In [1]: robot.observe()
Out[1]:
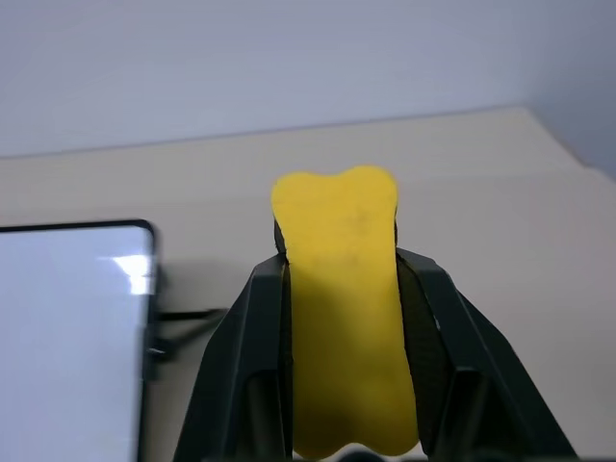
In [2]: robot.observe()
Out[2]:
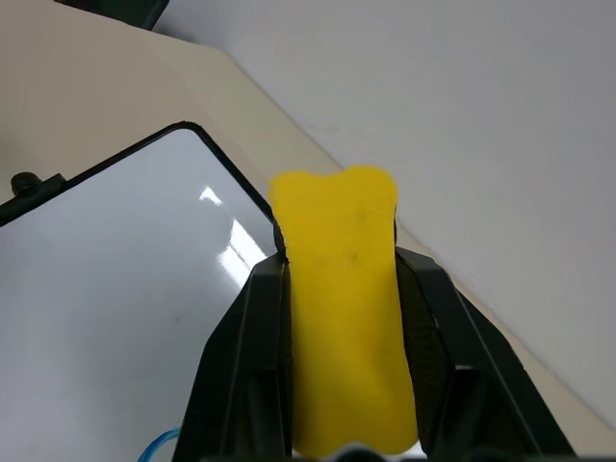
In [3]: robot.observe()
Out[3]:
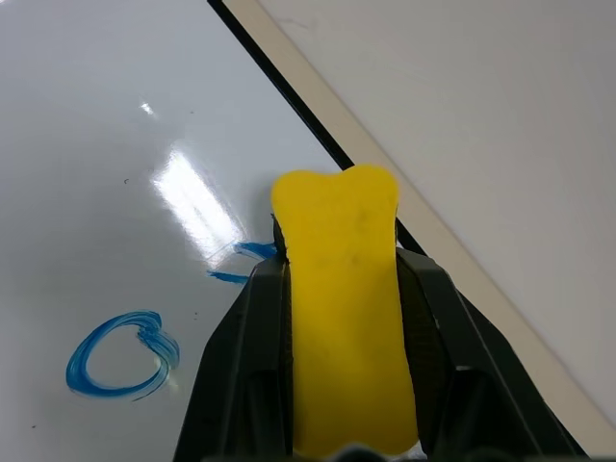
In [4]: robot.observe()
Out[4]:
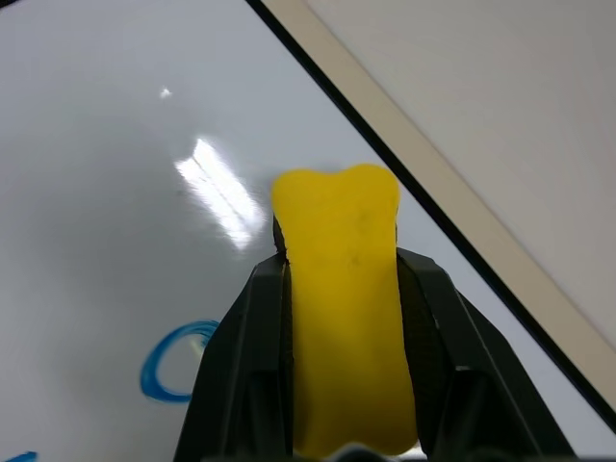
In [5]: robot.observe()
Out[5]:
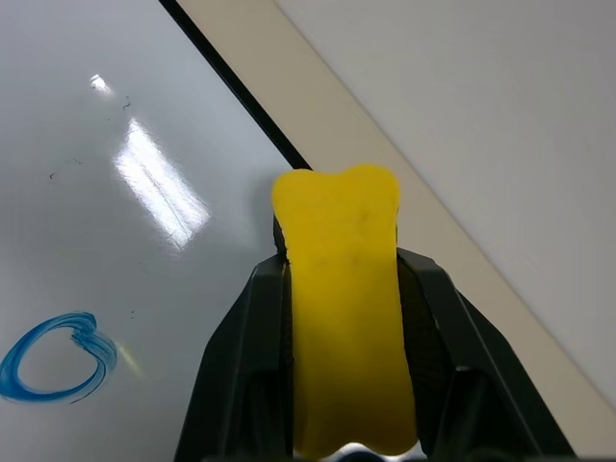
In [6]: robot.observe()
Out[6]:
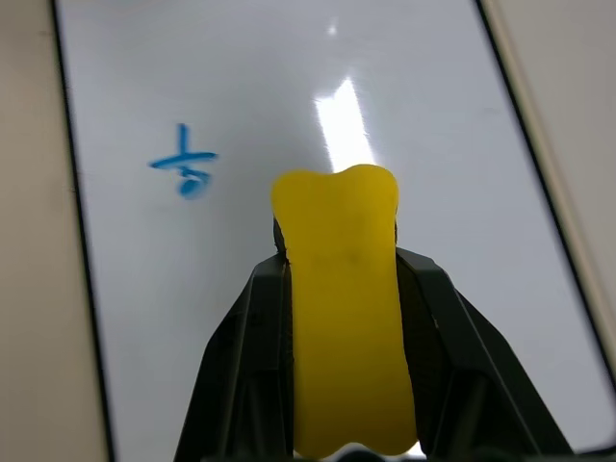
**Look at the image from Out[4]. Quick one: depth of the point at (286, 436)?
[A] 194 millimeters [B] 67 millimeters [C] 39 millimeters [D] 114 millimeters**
B

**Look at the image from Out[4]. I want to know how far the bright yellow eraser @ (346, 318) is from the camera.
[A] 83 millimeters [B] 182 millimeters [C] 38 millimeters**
A

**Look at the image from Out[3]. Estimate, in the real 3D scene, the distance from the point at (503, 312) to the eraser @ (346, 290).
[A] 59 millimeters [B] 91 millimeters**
A

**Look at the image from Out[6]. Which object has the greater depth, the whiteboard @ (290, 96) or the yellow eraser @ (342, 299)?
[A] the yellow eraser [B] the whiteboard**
B

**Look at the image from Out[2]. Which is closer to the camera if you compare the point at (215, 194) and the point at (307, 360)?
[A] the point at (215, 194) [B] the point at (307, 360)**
B

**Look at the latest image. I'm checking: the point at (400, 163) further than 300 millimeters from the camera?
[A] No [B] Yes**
A

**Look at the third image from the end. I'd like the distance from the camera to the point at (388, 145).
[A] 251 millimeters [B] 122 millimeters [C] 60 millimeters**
B

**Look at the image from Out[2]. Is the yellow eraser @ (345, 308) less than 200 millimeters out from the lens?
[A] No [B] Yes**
B

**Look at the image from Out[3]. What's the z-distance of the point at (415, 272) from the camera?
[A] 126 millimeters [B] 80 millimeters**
B

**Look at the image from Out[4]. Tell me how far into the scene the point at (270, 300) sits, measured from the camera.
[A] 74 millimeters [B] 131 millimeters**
A

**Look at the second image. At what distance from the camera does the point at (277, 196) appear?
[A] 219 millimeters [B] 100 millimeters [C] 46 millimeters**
B

